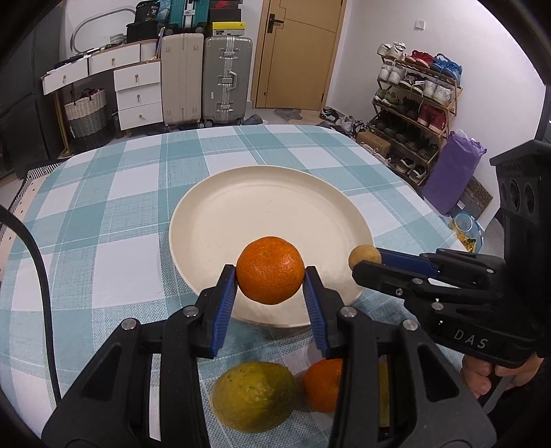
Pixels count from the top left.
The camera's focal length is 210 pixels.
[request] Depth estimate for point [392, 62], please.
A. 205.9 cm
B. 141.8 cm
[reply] B
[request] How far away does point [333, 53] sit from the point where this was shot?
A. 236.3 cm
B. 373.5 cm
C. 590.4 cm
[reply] A
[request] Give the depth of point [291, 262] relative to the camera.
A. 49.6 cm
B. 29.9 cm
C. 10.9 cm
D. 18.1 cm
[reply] C
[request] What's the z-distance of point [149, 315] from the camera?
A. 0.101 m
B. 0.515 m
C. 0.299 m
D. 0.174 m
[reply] D
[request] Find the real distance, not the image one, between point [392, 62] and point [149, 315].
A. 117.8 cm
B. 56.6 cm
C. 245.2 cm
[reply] C
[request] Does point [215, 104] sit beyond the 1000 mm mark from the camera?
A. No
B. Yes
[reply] B
